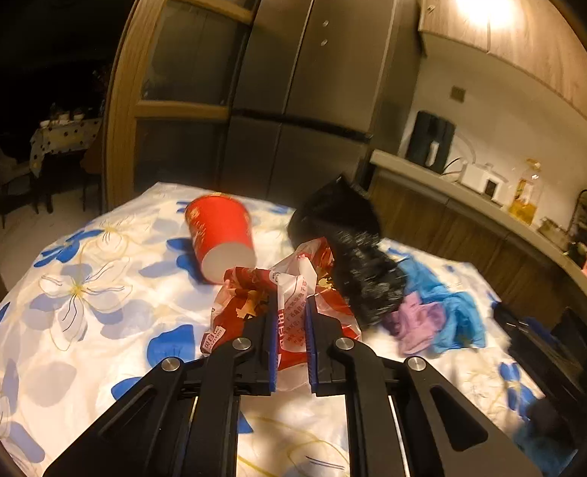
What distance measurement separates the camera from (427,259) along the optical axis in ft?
1.392

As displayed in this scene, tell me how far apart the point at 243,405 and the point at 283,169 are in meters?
0.910

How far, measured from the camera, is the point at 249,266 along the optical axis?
213mm

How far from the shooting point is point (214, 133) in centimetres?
110.4

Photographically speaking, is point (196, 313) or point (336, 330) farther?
point (196, 313)

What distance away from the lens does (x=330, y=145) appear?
797mm

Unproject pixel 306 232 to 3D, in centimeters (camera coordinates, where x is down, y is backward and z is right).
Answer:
(-0.6, -21.9, 1.2)

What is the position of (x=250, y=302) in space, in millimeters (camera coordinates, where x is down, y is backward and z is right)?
(36, -127, -24)

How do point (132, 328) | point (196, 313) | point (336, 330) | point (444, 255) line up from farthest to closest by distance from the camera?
point (444, 255) > point (196, 313) > point (132, 328) > point (336, 330)

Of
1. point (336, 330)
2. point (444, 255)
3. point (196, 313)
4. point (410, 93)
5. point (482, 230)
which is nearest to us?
point (336, 330)

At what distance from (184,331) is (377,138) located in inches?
36.13

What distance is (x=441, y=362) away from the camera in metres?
0.176

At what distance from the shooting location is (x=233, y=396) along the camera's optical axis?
2.13 inches

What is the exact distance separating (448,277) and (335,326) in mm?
394

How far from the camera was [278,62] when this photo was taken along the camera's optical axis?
0.797 meters

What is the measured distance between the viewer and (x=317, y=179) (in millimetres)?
865

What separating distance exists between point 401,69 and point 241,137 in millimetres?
806

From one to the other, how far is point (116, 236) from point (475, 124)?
158.9 centimetres

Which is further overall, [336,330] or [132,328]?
[132,328]

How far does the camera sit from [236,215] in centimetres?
23.1

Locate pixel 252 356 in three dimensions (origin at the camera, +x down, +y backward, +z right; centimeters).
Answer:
(4.2, -7.4, -1.4)

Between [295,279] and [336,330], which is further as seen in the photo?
[295,279]

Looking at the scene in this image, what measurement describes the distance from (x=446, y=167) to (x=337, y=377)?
4.476 ft
